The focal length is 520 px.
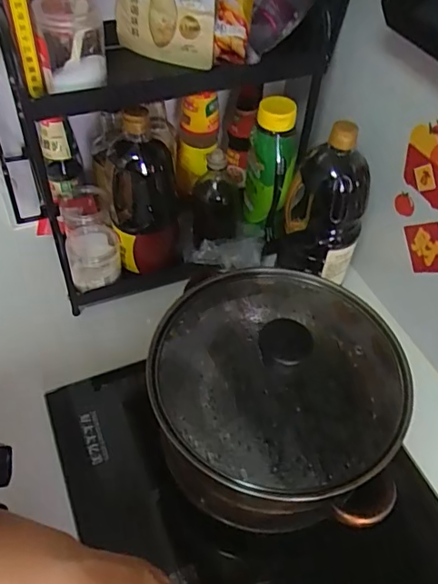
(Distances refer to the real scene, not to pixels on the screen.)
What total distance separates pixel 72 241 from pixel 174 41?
0.309 meters

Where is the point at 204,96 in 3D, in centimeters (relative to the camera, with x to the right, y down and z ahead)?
(-2.1, -27.8, 73.4)

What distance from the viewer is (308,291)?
633mm

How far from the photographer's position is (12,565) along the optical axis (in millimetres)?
334

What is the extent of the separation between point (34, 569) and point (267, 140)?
578mm

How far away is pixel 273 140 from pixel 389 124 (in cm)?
19.4

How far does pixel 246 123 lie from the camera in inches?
32.30

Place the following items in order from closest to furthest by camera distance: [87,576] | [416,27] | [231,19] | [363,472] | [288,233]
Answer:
[87,576]
[363,472]
[416,27]
[231,19]
[288,233]

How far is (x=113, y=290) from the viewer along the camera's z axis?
0.786 meters

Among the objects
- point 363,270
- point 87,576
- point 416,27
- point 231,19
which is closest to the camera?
point 87,576

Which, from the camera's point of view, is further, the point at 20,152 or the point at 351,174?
the point at 20,152

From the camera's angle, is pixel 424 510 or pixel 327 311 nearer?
pixel 327 311

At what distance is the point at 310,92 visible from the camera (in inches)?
29.29

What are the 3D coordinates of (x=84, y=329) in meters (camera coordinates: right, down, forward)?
(-0.207, 0.057, 0.798)

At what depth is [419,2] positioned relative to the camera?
21.56 inches

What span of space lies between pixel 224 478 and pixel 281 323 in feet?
0.482

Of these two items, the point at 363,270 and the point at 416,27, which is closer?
the point at 416,27

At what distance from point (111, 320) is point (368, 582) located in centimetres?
73.1

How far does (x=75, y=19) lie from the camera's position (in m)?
0.528

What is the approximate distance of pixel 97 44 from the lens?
1.933 ft

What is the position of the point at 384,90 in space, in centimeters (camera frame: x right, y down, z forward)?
(23.5, -28.6, 73.1)

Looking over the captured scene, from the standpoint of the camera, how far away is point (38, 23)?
0.529 meters

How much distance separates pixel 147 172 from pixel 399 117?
1.262 feet
